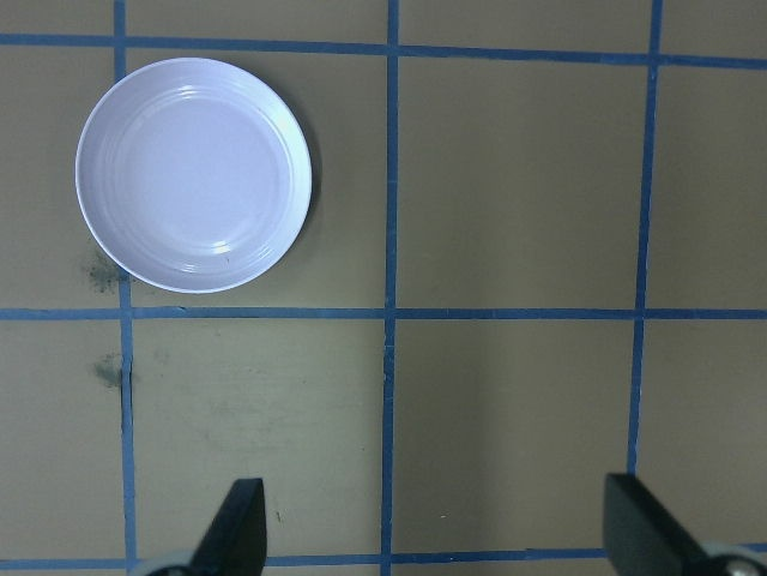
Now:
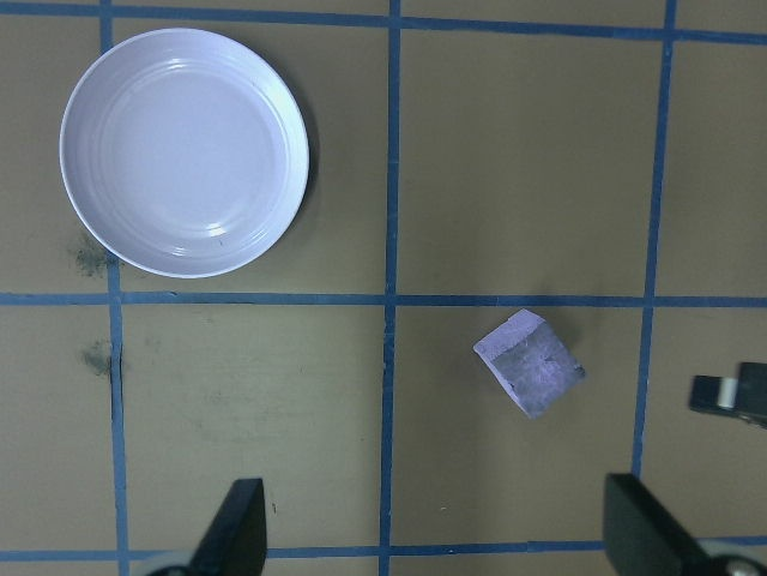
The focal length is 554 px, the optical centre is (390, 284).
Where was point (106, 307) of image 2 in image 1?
[117, 322]
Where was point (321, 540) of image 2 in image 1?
[324, 549]
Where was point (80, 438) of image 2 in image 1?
[91, 449]
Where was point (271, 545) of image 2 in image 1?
[274, 552]
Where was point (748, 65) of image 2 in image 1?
[730, 87]
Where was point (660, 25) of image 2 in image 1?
[646, 51]
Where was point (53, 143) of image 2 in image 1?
[69, 165]
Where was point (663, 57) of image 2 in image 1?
[648, 80]
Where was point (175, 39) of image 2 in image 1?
[186, 67]
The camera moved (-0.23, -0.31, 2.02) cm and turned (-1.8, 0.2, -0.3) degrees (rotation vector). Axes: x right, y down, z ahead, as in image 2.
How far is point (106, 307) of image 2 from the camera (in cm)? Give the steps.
In image 1: (117, 322)
Lens distortion: small
Corrected for the turn = (117, 322) rotated by (1.8, -0.2, 0.3) degrees = (115, 303)
Disparity in x = 115 - 106 = 9 px, too small to triangulate
Estimated depth ≈ 48.1 cm
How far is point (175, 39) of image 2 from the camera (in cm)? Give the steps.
In image 1: (186, 67)
Lens distortion: small
Corrected for the turn = (186, 67) rotated by (1.8, -0.2, 0.3) degrees = (182, 45)
Disparity in x = 182 - 175 = 7 px, too small to triangulate
Estimated depth ≈ 44.3 cm
